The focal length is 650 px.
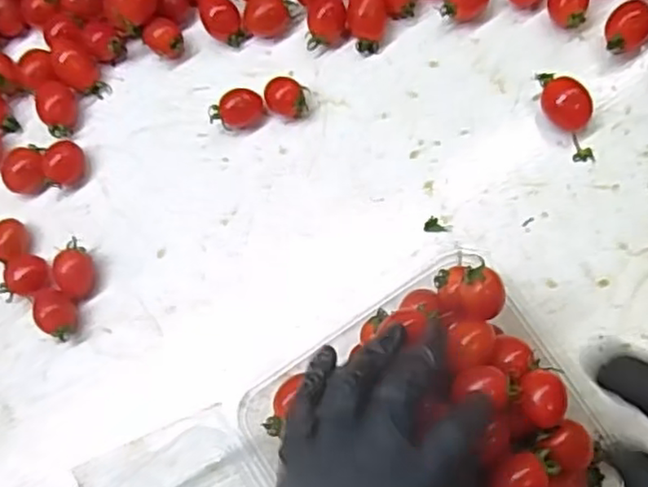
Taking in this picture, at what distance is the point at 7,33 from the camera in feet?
1.69

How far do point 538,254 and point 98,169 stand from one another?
0.31m

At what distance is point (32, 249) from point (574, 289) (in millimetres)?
366

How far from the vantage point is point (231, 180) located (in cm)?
46.5

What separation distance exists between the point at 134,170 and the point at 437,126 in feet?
0.69

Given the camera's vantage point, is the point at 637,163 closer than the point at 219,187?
Yes

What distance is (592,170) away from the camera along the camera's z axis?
42.1 cm

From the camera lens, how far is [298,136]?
1.526ft

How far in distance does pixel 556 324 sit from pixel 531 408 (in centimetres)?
8.4

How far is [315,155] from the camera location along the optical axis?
1.507ft

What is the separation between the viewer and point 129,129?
1.608 feet

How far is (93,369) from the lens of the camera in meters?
0.44

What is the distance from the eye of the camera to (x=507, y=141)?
43.9 centimetres

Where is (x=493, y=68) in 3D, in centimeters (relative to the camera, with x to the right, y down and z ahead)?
(11.5, -11.3, 45.4)

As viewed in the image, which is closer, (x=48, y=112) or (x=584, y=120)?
(x=584, y=120)

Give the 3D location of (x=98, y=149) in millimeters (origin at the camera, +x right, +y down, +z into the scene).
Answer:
(-156, -61, 490)

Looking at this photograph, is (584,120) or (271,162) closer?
(584,120)

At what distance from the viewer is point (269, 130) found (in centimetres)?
47.1

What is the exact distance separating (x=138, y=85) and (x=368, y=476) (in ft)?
1.14

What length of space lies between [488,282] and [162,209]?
0.24m

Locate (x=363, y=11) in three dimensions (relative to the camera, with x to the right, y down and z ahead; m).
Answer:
(0.028, -0.148, 0.462)
